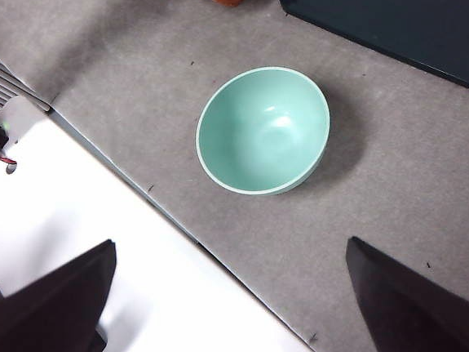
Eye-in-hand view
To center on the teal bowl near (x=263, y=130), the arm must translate right.
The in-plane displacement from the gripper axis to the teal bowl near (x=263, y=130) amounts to 32 mm to the right and 32 mm down.
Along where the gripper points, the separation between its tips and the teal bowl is 252 mm.
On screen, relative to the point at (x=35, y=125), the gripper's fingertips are lower.
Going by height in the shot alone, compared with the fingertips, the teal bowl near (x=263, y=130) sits higher.
